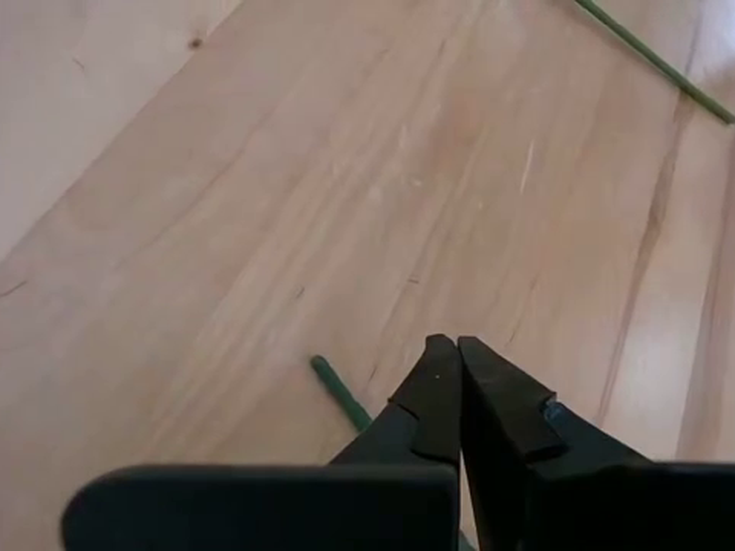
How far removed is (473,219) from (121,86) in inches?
4.76

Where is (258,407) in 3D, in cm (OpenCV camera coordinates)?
(-3.0, 3.7, 14.0)

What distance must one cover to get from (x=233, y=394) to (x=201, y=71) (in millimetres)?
98

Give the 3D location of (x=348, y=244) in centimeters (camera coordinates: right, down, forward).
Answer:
(-0.6, -1.0, 16.3)

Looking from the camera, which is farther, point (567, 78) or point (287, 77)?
point (567, 78)

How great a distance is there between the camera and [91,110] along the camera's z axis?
14.1 cm

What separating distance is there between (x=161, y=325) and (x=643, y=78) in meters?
0.26

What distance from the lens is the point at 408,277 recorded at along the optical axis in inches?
6.63

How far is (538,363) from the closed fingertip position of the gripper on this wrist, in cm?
8.8

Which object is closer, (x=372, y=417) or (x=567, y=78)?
(x=372, y=417)

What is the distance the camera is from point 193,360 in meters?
0.14

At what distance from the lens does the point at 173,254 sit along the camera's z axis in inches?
5.55

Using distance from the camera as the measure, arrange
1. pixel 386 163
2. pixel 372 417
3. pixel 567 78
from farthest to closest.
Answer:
pixel 567 78 → pixel 386 163 → pixel 372 417

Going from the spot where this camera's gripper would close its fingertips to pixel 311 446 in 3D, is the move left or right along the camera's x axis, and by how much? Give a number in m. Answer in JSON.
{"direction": "left", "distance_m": 0.035}

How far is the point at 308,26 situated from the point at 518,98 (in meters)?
0.09

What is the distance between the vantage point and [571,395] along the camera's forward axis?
0.18m

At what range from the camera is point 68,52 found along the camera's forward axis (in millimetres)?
142

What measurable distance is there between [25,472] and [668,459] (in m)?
0.22

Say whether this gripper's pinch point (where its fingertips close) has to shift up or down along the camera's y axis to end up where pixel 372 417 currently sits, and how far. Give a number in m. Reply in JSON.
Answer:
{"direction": "down", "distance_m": 0.023}

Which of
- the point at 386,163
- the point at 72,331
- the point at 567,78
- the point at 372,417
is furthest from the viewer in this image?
the point at 567,78

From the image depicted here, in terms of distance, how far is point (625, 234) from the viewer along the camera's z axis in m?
0.22

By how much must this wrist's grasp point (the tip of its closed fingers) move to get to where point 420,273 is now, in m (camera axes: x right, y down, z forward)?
(0.000, -0.021, 0.063)

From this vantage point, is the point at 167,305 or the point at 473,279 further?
the point at 473,279

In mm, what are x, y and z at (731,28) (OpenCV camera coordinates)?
(241, -164, 309)

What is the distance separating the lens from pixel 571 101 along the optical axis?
8.85 inches

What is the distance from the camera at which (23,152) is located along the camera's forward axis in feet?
0.43

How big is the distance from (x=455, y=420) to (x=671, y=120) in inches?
10.34
